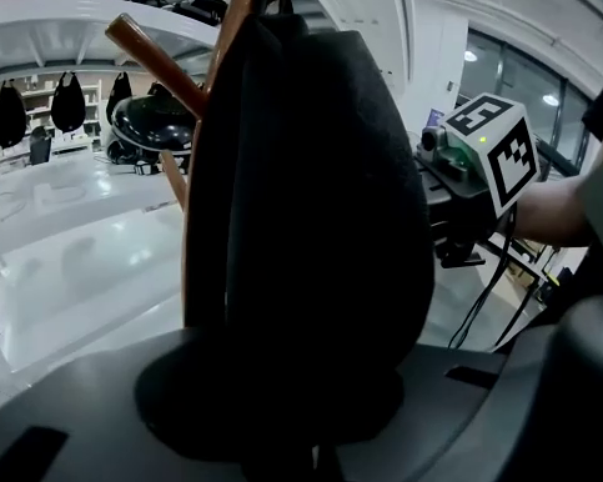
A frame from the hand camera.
Looking through the camera, the point at (121, 294) is about 49.7 cm away.
Looking through the camera, the point at (121, 332) is about 42.0 cm away.
Looking through the camera, the point at (160, 327) is about 51.0 cm away.
